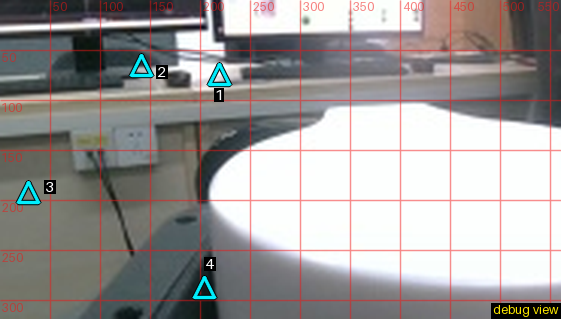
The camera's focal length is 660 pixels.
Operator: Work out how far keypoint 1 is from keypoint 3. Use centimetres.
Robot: Between keypoint 1 and keypoint 3, the distance is 55 cm.
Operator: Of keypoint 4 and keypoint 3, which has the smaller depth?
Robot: Looking at keypoint 4 and keypoint 3, what sits nearer the lens is keypoint 4.
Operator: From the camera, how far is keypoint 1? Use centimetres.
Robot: The camera's distance to keypoint 1 comes out to 174 cm.
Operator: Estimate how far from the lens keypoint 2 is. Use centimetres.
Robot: The distance between the lens and keypoint 2 is 194 cm.
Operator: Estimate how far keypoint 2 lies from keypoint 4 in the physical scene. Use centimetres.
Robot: The estimated distance from keypoint 2 to keypoint 4 is 192 cm.
